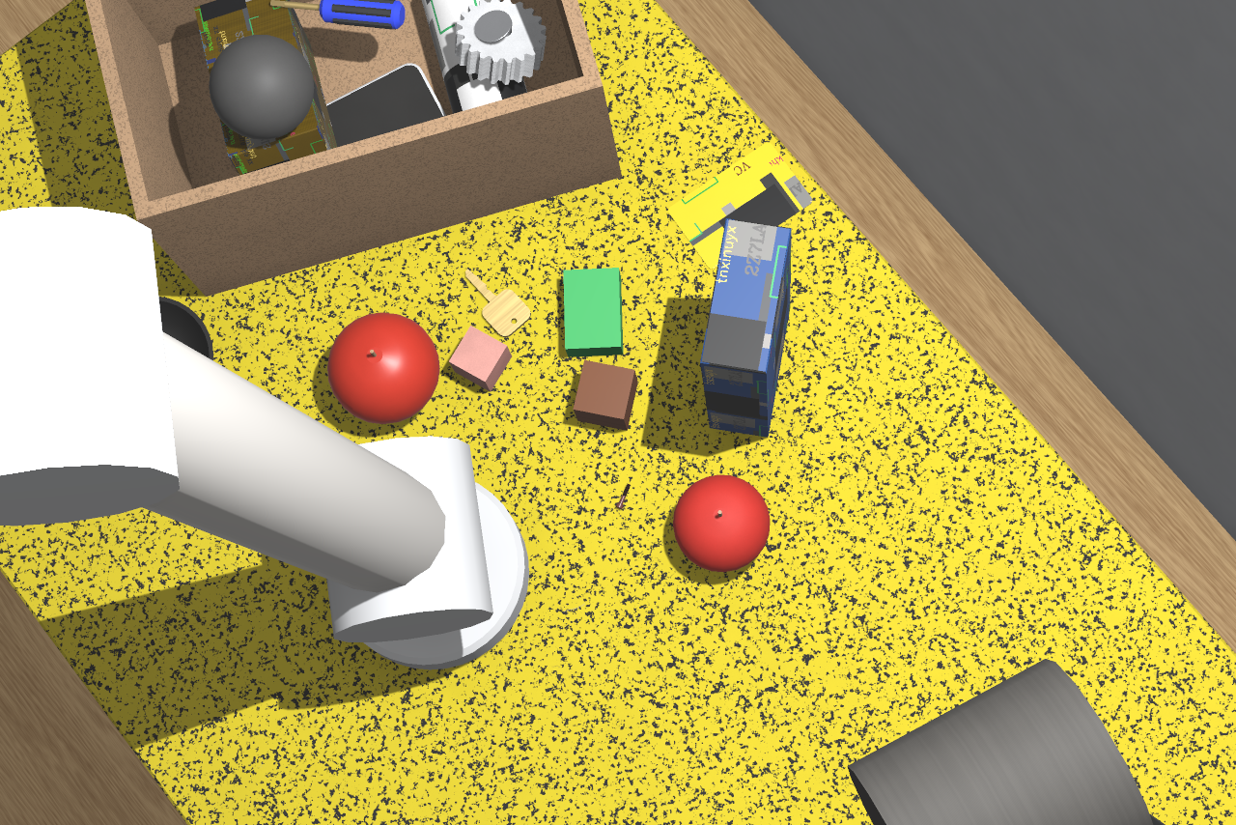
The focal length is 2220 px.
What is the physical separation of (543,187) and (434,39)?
0.424ft

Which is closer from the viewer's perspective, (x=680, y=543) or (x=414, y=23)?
(x=680, y=543)

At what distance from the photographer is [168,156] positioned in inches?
58.81

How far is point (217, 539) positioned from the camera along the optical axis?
150.0cm

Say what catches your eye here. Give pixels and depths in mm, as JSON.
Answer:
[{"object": "box", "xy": [746, 327], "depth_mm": 1325}, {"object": "card", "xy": [740, 198], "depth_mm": 1528}]

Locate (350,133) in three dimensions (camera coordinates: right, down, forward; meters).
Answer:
(-0.187, -0.194, 1.548)

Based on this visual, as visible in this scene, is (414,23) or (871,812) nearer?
(871,812)

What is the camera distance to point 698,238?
4.998 ft

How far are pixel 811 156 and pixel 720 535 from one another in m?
1.04

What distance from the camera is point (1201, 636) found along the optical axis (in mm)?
1438

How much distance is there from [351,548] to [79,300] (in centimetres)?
35.2

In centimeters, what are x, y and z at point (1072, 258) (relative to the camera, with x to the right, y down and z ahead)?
(42.7, -14.5, 208.8)

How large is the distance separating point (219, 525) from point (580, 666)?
0.45 metres

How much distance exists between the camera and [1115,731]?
1.43 metres

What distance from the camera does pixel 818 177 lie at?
2379 millimetres

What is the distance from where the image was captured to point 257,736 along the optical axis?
4.815 feet

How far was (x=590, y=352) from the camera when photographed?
1500 mm
